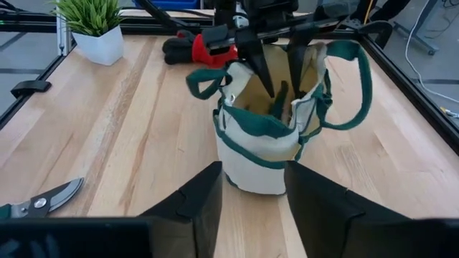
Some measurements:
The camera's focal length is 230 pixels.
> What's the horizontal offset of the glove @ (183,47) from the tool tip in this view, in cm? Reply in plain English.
Probably 11.1 centimeters left.
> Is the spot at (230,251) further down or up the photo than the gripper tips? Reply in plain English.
The spot at (230,251) is further down in the photo.
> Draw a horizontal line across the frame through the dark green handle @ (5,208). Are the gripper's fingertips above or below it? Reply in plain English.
The gripper's fingertips appear above the dark green handle @ (5,208) in the frame.
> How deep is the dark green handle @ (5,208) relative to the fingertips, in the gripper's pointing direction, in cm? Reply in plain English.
Close to 11.5 centimeters.
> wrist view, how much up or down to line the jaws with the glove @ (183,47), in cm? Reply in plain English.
About 4.8 centimeters up.
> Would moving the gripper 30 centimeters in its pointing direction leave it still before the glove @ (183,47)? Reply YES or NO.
YES.
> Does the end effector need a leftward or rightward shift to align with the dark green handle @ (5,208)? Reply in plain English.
Left for the dark green handle @ (5,208).
